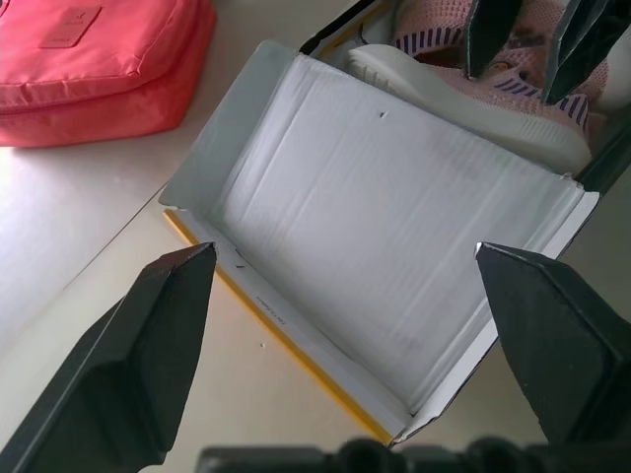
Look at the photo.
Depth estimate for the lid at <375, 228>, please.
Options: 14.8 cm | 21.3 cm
21.3 cm
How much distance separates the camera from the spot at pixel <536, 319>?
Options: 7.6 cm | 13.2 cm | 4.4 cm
7.6 cm
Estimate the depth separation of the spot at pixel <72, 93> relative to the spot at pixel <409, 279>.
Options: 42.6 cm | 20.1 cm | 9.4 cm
9.4 cm
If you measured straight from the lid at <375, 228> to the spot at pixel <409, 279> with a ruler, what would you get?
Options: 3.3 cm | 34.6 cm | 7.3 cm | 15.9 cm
3.3 cm
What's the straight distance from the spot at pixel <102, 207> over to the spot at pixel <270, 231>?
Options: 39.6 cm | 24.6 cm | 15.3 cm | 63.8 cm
15.3 cm
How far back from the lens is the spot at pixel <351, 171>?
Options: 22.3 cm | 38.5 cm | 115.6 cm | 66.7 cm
22.3 cm
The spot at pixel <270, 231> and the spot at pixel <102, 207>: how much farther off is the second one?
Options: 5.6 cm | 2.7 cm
5.6 cm
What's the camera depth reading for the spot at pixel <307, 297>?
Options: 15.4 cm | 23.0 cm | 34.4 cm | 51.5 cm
23.0 cm
